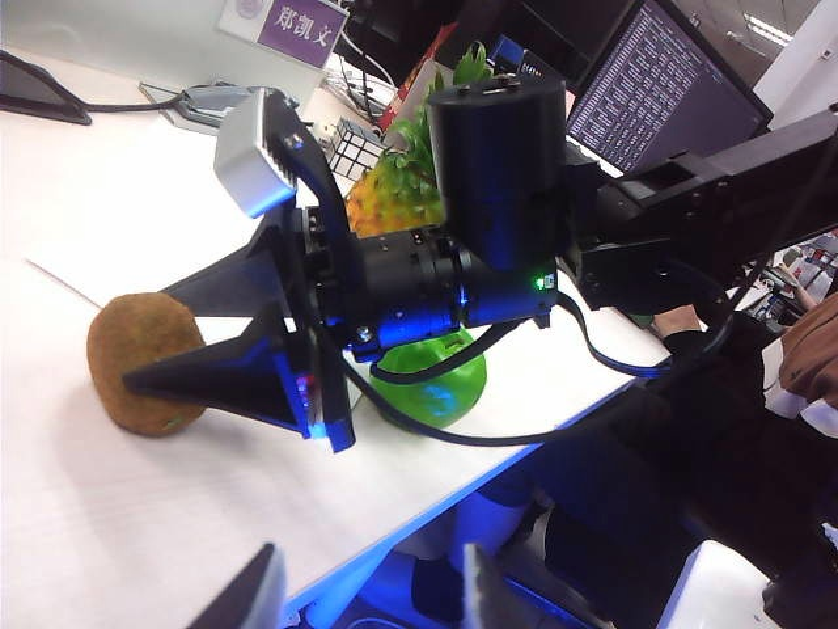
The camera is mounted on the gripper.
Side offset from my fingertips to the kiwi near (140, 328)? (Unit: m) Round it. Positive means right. -0.13
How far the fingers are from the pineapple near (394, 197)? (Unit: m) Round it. 0.42
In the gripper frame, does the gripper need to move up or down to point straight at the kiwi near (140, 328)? down
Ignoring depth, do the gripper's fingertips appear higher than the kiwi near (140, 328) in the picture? no
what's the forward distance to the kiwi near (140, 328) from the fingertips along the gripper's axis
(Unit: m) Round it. 0.18
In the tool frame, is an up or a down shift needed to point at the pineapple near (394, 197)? down
